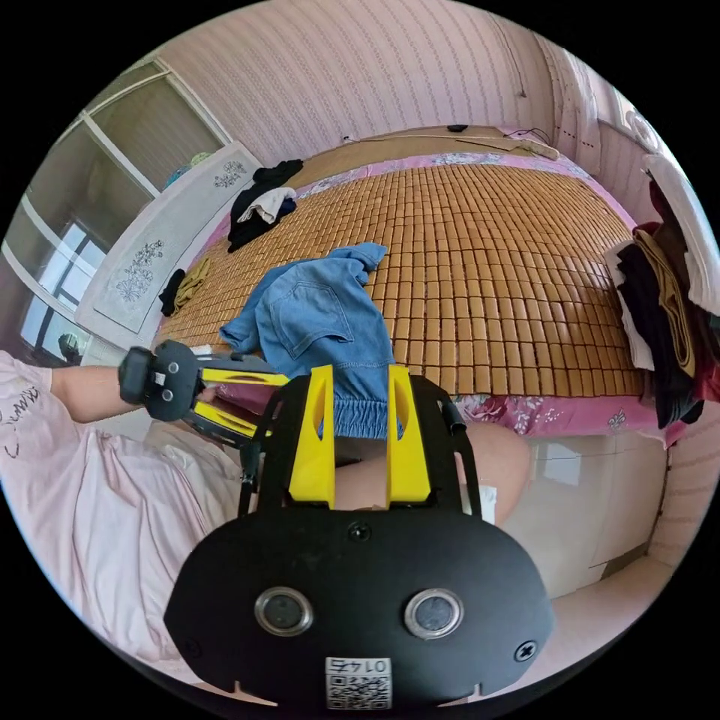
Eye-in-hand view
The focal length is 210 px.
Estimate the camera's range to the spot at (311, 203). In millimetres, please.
Somewhere near 632 millimetres.
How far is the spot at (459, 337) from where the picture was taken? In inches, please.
Somewhere near 10.5 inches.
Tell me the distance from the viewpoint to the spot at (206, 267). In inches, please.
Maybe 29.7 inches.
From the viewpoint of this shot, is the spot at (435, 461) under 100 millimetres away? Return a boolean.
true
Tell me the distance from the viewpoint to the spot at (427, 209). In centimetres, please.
39.7 centimetres, roughly.
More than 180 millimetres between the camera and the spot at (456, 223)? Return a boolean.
true
